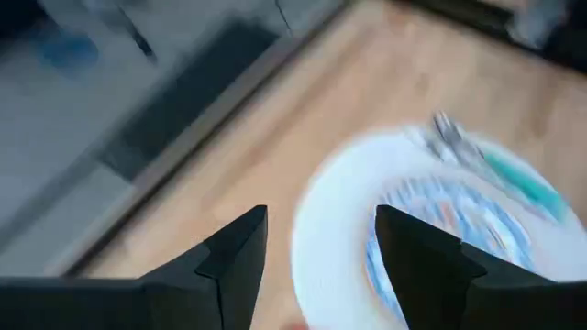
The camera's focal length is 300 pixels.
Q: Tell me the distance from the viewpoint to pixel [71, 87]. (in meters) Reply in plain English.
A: It's 1.637 metres away.
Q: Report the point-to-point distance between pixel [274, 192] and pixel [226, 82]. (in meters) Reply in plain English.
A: I'd say 0.480 metres.
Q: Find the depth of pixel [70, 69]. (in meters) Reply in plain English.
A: 1.703 metres.
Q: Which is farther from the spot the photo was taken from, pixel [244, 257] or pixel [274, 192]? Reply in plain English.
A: Farther: pixel [274, 192]
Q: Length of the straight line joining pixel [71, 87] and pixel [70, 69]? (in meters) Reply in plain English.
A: The distance is about 0.154 metres.
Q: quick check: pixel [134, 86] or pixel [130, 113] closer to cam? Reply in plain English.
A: It looks like pixel [130, 113] is nearer.
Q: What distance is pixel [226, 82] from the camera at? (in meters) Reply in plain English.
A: Looks like 0.796 metres.
